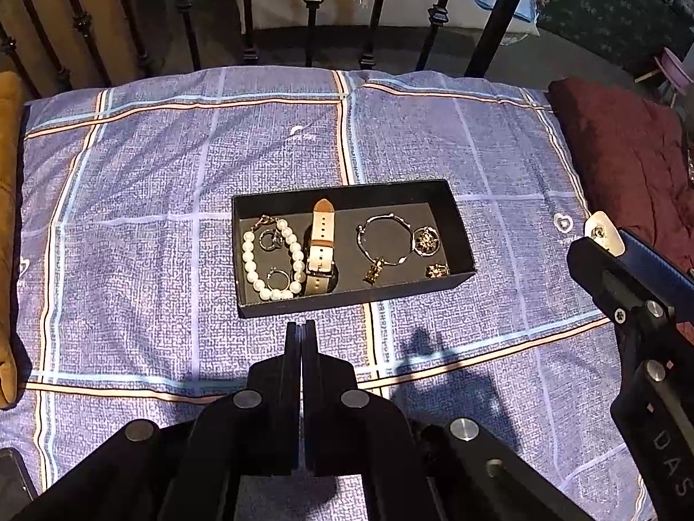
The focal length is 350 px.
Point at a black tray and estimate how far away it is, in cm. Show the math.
Pixel: (421, 202)
Opposite edges: (233, 257), (465, 232)
Span in pixels = sqrt((465 - 233)**2 + (257 - 232)**2) = 233 px
Physical span ~ 20.8 cm
Distance from the camera = focal length * physical span / span in pixels = 350 * 20.8 / 233 = 31.2 cm
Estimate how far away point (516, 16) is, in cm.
83.6
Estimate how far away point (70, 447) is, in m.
0.207
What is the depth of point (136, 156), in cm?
34.7
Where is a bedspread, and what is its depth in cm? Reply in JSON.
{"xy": [130, 328], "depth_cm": 26.5}
